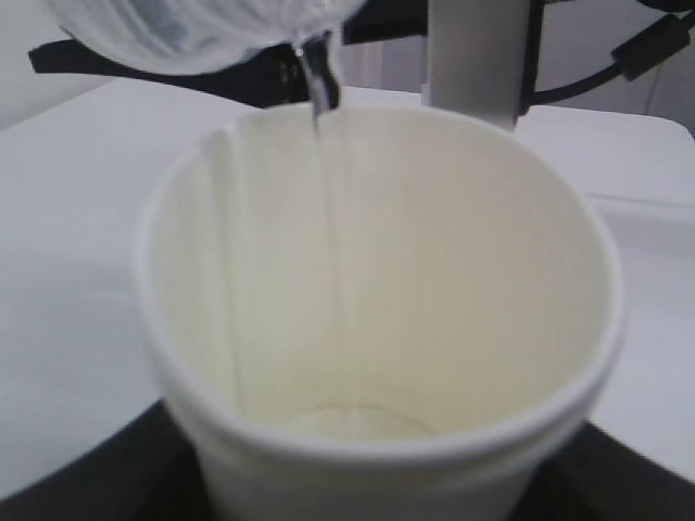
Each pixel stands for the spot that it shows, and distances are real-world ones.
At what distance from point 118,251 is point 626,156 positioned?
0.384 meters

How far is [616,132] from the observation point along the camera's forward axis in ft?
1.566

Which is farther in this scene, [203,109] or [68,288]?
[203,109]

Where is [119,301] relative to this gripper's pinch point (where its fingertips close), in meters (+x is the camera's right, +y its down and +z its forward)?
(-0.118, -0.002, 0.152)

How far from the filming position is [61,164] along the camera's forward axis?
40.8 cm

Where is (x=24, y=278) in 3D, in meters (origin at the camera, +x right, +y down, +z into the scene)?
(-0.172, 0.019, 0.288)

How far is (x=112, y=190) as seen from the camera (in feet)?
1.226

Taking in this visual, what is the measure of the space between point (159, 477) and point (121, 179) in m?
0.356

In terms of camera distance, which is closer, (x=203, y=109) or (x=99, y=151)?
(x=99, y=151)

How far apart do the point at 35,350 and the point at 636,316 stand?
28.5cm

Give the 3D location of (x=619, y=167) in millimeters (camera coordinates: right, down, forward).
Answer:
(209, -58, 415)

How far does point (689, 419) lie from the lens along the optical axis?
214mm

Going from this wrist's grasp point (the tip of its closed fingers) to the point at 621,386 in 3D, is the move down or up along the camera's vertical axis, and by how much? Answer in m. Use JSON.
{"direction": "down", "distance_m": 0.029}

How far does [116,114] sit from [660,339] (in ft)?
1.538

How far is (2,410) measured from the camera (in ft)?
0.702

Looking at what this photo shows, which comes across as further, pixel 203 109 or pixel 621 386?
pixel 203 109

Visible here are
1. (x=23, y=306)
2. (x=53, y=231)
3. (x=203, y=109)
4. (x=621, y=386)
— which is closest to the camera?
(x=621, y=386)

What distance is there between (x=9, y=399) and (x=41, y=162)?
0.819 ft

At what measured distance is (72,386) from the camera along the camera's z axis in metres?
0.225

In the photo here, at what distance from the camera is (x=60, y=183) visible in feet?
1.249

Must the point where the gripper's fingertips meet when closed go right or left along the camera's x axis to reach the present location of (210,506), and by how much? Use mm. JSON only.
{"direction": "left", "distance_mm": 24}

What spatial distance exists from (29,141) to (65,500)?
457 mm

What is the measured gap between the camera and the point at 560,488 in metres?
0.067

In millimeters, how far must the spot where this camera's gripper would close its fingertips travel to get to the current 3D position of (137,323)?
172

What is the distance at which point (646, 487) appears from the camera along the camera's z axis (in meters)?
0.066

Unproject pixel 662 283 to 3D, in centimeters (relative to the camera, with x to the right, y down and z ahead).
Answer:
(16.9, 2.2, 28.9)

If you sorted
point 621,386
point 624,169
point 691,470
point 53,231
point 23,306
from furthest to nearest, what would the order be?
point 624,169 > point 53,231 > point 23,306 > point 621,386 > point 691,470
